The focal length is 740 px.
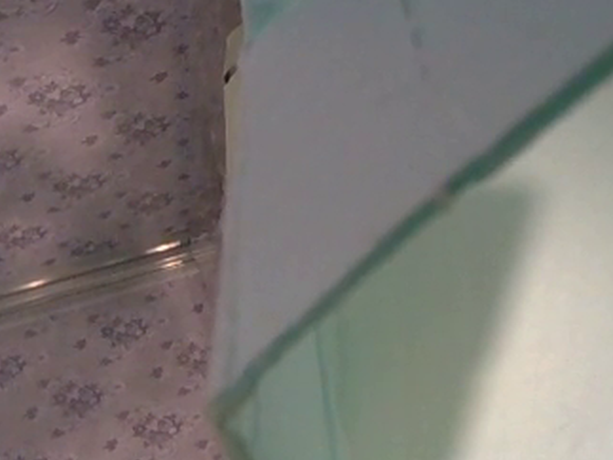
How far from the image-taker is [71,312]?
0.797 meters

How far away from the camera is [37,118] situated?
2.011 feet

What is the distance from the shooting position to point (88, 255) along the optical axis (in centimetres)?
79.5

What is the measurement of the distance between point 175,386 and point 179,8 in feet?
1.252

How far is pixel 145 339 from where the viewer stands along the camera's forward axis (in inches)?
31.11

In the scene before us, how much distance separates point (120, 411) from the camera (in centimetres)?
74.3

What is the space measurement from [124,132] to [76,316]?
0.237 metres

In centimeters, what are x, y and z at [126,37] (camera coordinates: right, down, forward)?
(-13.9, -14.7, 58.2)

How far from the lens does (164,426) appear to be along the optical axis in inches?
29.10

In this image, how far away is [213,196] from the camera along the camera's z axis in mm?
628

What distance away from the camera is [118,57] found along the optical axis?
1.952ft

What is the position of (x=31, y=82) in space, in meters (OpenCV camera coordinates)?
(-0.212, -0.113, 0.581)

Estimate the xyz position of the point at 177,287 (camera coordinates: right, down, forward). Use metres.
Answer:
(-0.144, 0.066, 0.829)

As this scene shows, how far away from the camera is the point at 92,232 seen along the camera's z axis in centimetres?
76.7

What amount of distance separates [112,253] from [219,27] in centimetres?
40.2

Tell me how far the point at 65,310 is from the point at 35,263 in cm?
6.3
